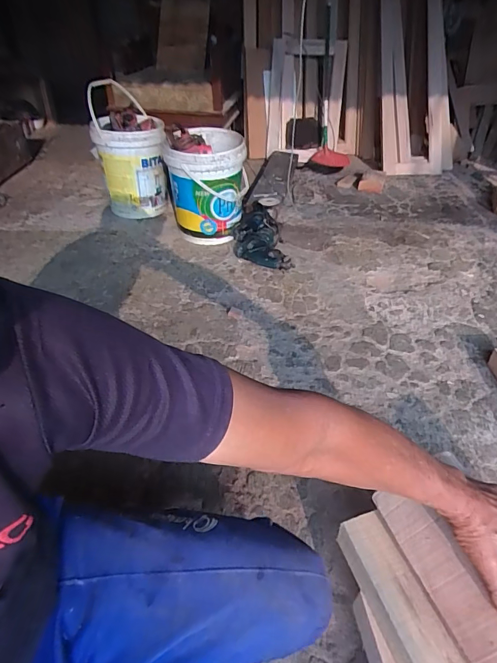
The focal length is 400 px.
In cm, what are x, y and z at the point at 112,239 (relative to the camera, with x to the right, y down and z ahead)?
(-55.9, -37.6, 163.7)

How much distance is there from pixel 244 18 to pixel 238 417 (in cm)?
253.6

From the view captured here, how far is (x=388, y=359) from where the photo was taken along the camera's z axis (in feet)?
3.762

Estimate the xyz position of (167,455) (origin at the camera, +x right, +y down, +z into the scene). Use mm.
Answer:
(-56, 87, 279)

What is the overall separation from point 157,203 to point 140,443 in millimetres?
1669

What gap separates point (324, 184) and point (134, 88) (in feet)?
3.498

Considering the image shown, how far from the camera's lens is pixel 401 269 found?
152.3 cm

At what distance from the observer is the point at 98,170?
220.5 cm

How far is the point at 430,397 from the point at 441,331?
0.987 ft

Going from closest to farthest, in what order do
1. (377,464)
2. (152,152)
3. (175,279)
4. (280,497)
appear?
1. (377,464)
2. (280,497)
3. (175,279)
4. (152,152)

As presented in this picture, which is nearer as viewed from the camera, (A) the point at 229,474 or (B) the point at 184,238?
(A) the point at 229,474

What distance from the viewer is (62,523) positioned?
1.602 feet

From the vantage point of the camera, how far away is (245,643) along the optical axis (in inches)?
17.39

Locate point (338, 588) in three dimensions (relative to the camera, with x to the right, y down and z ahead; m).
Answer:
(0.157, 0.449, 0.698)

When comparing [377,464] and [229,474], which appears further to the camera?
[229,474]

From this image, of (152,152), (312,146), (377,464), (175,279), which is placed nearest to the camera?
(377,464)

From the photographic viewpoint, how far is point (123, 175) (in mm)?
1649

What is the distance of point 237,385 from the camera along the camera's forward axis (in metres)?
0.324

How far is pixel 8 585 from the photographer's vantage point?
370 millimetres

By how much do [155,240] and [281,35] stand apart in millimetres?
1599

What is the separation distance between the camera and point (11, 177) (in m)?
2.105

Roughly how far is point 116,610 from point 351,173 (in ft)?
7.281

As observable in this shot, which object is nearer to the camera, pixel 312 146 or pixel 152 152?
pixel 152 152
